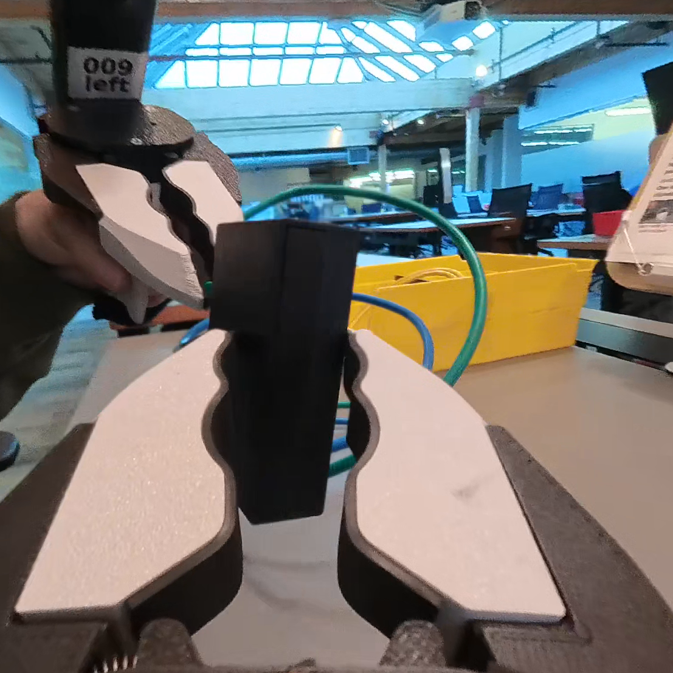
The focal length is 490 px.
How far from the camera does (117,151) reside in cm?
23.4

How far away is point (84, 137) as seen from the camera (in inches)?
8.95

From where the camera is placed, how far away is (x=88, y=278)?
0.272 m

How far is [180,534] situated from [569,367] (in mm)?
548

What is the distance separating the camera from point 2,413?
1.024 feet

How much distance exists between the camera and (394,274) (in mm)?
725

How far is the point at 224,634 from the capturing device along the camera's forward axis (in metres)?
0.205

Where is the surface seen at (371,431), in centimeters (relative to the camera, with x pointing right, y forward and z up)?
(0.6, 9.3, -1.9)

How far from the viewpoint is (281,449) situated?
13.3 centimetres

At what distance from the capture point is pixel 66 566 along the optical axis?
0.062m

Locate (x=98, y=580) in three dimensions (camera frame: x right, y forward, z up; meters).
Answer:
(-0.032, 0.061, -0.033)

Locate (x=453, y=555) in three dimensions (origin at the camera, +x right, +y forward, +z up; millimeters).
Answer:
(16, 70, -32)

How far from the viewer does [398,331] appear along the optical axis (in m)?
0.509
